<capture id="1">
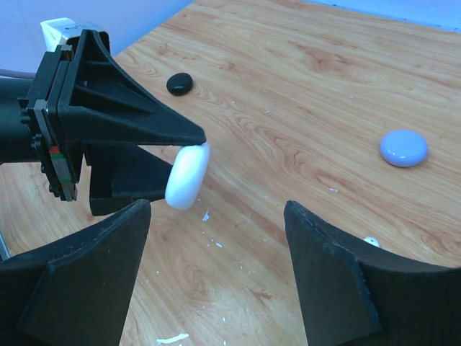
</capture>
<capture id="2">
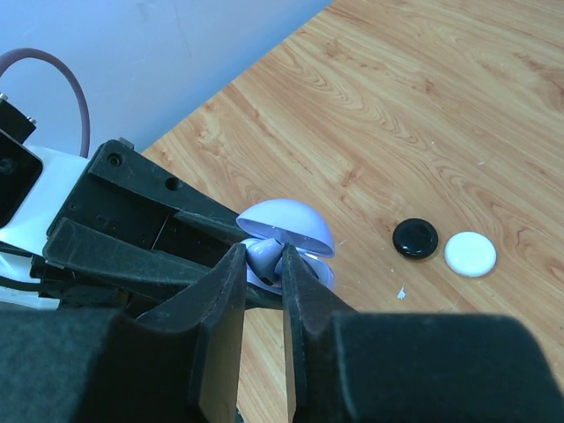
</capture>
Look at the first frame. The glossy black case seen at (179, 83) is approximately 0.048m in width.
